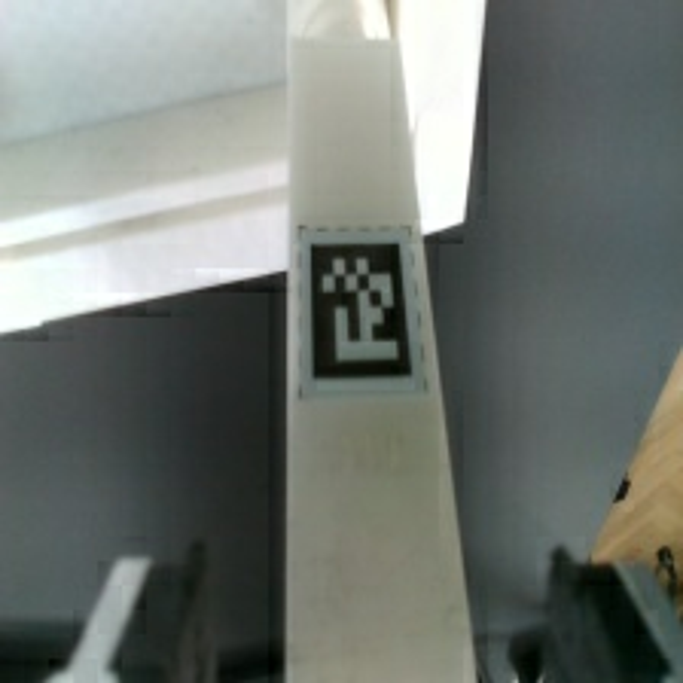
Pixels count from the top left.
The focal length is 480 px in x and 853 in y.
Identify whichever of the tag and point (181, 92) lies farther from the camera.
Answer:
Point (181, 92).
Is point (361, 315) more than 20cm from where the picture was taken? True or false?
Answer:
False.
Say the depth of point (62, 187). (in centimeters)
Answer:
17.9cm.
